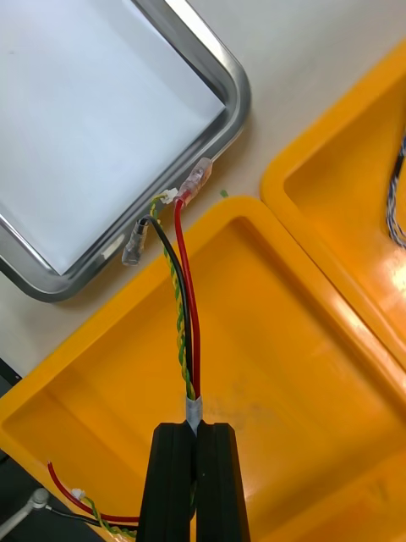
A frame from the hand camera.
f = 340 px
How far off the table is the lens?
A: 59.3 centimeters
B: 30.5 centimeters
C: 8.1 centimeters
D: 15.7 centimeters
B
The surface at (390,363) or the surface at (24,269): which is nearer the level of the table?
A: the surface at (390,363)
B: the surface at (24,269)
B
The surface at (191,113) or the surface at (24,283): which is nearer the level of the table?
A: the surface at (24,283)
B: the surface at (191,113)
B
